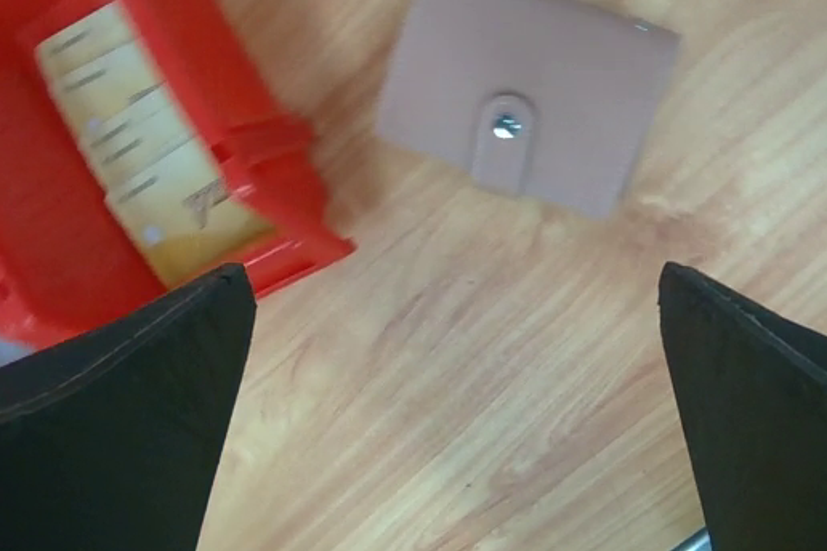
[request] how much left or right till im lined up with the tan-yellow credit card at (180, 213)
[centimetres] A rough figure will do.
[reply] Left 12 cm
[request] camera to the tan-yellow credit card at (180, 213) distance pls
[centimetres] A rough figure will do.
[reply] 32 cm
